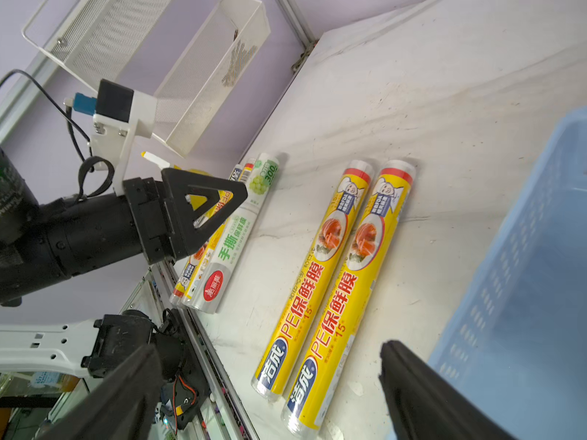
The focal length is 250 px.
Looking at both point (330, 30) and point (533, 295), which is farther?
point (330, 30)

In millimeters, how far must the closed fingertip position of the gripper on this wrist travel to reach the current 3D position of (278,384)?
235

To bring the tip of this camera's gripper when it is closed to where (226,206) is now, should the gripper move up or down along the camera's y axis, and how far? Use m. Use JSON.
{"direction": "up", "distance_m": 0.062}

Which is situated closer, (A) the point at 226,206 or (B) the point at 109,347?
(A) the point at 226,206

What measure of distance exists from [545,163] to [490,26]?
304mm

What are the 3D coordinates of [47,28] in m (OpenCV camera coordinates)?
(-0.461, -0.334, 0.406)

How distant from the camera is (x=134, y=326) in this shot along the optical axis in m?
0.36

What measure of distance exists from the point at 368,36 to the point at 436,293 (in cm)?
52.6

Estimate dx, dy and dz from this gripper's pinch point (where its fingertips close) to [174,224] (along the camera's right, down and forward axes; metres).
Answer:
(-0.093, -0.046, 0.105)

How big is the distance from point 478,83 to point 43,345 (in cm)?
67.4

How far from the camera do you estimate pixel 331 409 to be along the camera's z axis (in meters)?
0.28

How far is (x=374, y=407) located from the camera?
260 mm

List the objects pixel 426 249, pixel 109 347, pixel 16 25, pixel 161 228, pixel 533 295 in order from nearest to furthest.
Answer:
pixel 161 228, pixel 533 295, pixel 426 249, pixel 109 347, pixel 16 25

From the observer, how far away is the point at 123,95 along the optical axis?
0.21 m

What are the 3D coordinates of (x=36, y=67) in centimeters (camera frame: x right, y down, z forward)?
(-48.9, -27.1, 41.2)

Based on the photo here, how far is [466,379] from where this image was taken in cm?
23.2

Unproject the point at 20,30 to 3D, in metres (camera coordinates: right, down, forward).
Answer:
(-0.506, -0.327, 0.395)

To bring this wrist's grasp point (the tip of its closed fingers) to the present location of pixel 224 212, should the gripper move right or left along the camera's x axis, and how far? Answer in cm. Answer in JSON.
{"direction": "left", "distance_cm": 5.8}

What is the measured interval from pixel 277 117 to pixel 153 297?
0.53 meters

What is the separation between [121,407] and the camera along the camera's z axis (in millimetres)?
72

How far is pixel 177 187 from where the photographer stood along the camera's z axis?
20.3 centimetres

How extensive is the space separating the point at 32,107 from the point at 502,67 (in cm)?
79.0

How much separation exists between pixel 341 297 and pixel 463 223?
15.2 cm

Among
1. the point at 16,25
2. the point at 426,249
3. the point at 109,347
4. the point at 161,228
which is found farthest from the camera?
the point at 16,25

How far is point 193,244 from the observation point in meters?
0.21

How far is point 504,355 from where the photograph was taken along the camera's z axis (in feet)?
0.75

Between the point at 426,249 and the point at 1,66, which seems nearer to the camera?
the point at 426,249
